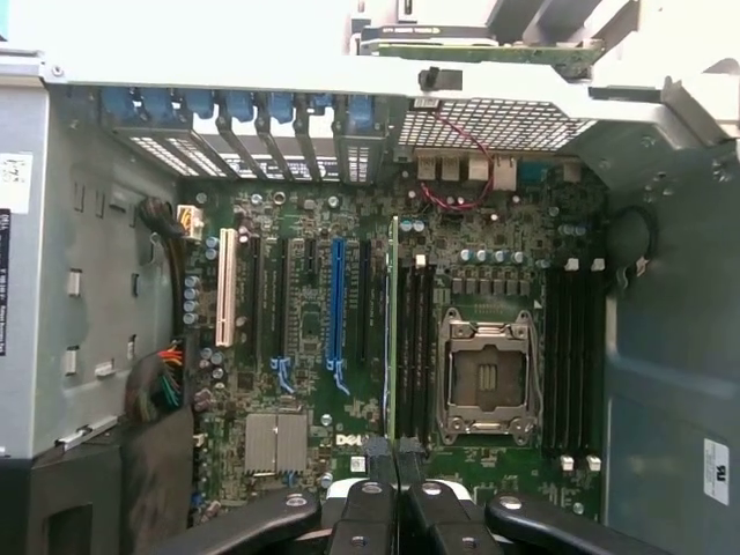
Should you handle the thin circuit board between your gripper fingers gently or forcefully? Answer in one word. Gently
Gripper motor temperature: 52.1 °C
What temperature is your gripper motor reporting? 52.1 °C
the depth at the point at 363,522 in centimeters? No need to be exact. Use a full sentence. From the look of it, the point at 363,522 is 8 centimeters from the camera.
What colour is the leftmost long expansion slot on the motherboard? Off-white
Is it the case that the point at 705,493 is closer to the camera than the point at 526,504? No.
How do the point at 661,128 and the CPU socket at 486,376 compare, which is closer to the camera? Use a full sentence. Of the point at 661,128 and the CPU socket at 486,376, the shallower in depth is the point at 661,128.
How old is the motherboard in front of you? I can't tell the motherboard's age from this photo.
